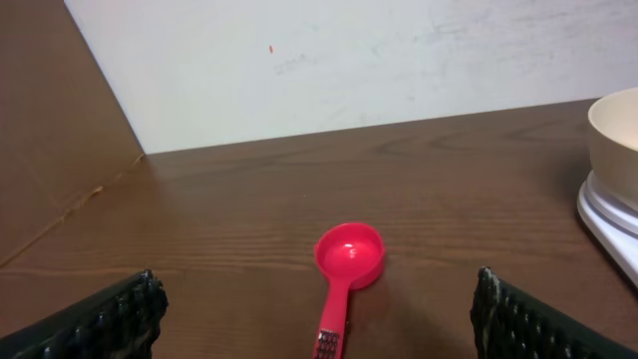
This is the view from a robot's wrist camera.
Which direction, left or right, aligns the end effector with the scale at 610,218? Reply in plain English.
The lateral correction needed for the scale at 610,218 is to the right.
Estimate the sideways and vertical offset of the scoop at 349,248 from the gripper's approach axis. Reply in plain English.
To center the scoop at 349,248 on the tool axis, the gripper moves 28 millimetres to the right and 135 millimetres down.
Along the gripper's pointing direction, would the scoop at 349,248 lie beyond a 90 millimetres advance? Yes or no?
Yes.
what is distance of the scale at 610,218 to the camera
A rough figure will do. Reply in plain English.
From the lens, the scale at 610,218 is about 271 millimetres away.
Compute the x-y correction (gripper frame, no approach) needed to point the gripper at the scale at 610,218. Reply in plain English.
To line the gripper up with the scale at 610,218 in its own frame, it should move 244 millimetres to the right and 76 millimetres down.
